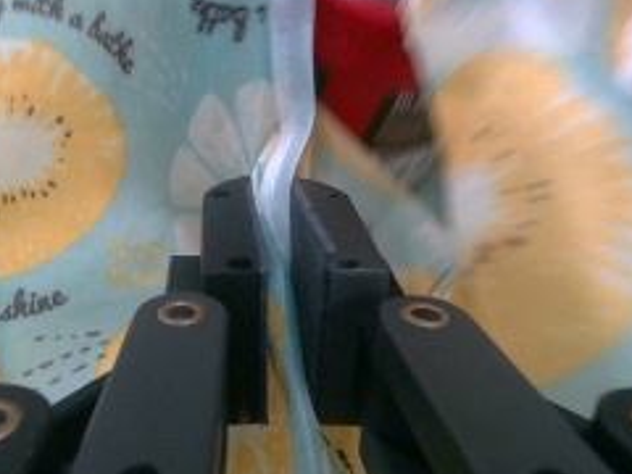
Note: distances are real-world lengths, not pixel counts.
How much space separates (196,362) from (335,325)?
0.025 m

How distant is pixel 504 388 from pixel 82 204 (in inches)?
3.50

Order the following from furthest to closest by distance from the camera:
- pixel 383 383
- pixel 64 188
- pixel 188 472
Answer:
pixel 64 188, pixel 383 383, pixel 188 472

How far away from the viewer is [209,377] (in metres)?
0.062

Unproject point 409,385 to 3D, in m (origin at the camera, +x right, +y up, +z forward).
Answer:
(0.010, -0.017, 0.065)

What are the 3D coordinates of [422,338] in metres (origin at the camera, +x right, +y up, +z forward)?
(0.013, -0.012, 0.072)

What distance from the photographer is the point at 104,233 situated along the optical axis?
11.5 centimetres

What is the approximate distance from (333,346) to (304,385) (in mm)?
12

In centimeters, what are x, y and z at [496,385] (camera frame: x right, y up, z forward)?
(1.9, -1.6, 6.4)

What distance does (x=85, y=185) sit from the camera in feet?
0.379

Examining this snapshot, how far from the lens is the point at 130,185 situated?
0.389 feet

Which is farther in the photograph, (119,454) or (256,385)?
(256,385)

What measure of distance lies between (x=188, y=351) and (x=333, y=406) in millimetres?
30

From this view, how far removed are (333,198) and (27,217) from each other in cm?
6.4

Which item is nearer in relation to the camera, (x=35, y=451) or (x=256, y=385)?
(x=35, y=451)

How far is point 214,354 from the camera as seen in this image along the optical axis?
0.218ft

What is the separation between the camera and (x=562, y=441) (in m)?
0.056

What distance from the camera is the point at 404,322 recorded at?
0.075 metres

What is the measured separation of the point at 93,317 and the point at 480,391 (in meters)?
0.079

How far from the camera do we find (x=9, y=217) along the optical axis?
0.370 ft

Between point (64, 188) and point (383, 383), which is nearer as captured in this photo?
point (383, 383)

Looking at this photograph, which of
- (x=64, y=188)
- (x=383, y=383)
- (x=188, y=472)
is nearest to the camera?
(x=188, y=472)

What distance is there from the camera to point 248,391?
3.43 inches
